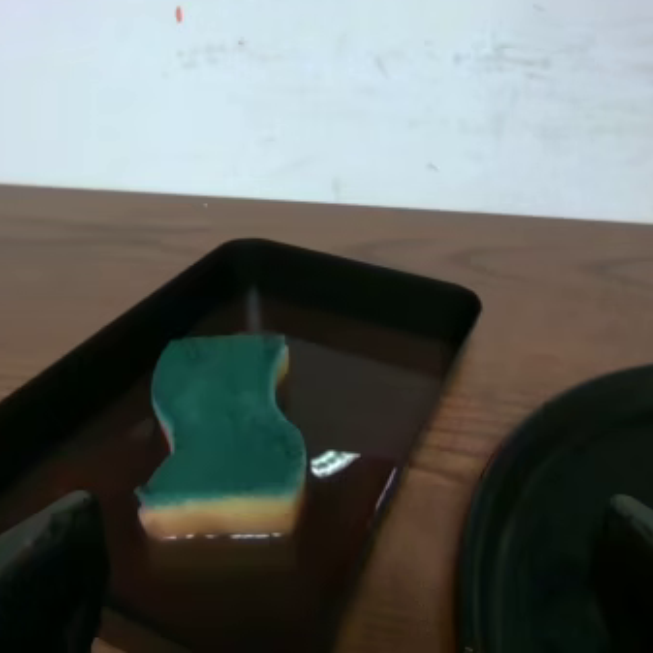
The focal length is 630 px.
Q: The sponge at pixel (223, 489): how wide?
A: 2.5 inches
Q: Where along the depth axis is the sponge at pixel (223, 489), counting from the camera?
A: 10.6 inches
